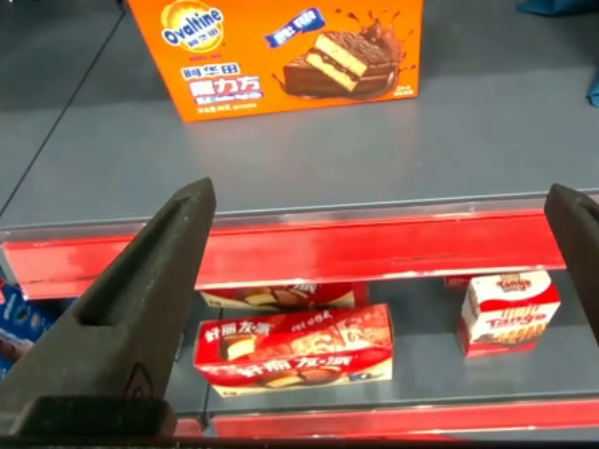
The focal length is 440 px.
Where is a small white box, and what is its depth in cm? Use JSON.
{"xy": [508, 308], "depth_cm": 52.9}
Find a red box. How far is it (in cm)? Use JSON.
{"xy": [293, 349], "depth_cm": 52.5}
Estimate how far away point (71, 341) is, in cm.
7.0
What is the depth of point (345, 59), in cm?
29.6
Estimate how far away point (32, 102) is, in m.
0.360
